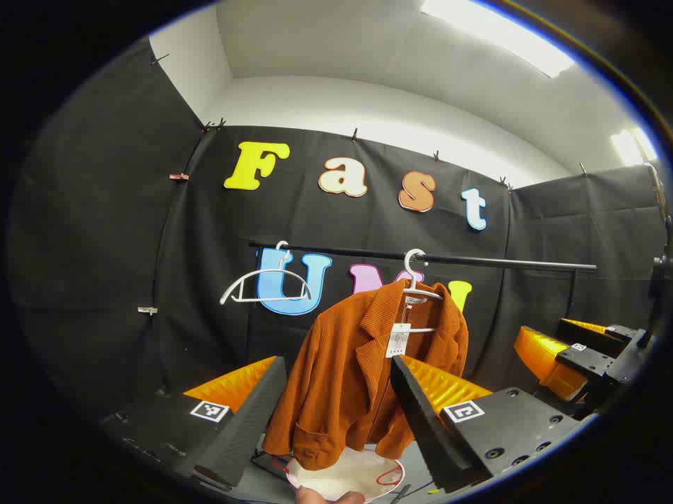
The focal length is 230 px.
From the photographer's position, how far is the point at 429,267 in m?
0.97

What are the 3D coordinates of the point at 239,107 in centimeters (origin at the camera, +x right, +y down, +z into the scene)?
(-88.4, -149.6, 148.3)

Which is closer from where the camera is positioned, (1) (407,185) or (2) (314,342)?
(2) (314,342)

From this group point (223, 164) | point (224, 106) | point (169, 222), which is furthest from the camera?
point (224, 106)

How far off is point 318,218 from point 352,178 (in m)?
0.29

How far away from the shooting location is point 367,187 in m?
1.03

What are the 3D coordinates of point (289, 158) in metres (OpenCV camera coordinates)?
(-0.238, -0.534, 1.020)

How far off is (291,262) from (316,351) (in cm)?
61.0

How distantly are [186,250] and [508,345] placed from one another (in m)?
1.79

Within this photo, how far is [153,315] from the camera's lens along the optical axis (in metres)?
0.76

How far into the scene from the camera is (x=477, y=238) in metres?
1.00

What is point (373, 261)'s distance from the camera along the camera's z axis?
955 millimetres

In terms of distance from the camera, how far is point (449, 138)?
1.55 meters

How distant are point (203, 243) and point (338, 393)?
35.34 inches

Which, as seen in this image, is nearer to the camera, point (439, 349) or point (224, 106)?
point (439, 349)

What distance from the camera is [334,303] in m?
0.93

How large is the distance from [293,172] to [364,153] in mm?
380

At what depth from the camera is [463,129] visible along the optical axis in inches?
62.18

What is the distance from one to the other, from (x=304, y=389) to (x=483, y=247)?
1106 millimetres

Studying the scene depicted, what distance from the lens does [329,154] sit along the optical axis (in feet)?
3.44

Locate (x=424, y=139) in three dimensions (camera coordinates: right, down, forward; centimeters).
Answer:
(72.4, -105.6, 153.0)

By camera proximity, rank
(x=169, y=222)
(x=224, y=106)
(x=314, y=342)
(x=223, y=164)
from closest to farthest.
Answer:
1. (x=314, y=342)
2. (x=169, y=222)
3. (x=223, y=164)
4. (x=224, y=106)

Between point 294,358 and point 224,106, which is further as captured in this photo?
point 224,106
